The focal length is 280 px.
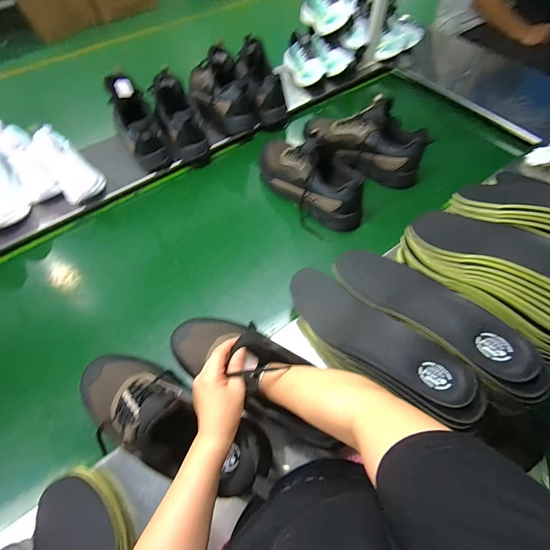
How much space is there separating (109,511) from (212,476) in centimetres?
25.0

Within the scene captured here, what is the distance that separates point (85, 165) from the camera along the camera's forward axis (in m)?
0.725

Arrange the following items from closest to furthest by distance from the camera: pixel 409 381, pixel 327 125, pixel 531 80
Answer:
pixel 409 381 < pixel 327 125 < pixel 531 80

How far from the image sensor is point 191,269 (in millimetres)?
656

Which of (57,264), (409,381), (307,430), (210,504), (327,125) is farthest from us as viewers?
(327,125)

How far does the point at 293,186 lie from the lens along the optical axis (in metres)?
0.688

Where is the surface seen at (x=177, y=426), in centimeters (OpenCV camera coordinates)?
(-12.2, 18.9, 34.9)

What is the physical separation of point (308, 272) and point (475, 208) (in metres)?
0.318

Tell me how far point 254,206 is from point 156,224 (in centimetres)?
25.4

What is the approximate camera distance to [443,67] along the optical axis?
146.6 cm

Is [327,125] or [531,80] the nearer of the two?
[327,125]

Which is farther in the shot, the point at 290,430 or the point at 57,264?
the point at 57,264

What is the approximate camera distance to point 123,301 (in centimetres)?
62.8

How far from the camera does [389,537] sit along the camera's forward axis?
6.38 inches

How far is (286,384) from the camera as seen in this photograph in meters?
0.355

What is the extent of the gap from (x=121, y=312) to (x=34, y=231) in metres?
0.349

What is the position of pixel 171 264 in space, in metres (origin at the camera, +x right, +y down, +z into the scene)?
(-0.246, -0.025, 0.661)

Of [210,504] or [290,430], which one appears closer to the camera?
[210,504]

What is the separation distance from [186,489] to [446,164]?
1.319m

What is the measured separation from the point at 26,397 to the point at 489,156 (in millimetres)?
1483

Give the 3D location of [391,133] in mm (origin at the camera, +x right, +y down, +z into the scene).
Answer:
(280, -340, 668)

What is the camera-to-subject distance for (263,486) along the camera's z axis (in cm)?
32.9

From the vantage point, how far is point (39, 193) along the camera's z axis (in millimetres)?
733
